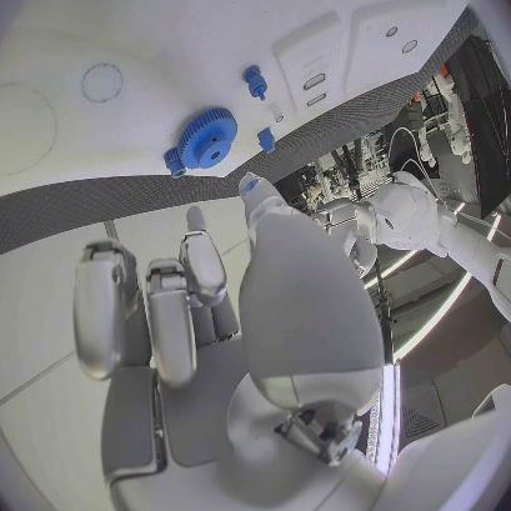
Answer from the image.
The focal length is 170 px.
How far into the scene is the blue gear @ column 206, row 140, counting from the camera? I need it in centimetres.

14.0 cm

width of the blue gear @ column 206, row 140? I need it in centimetres.

5.8 cm

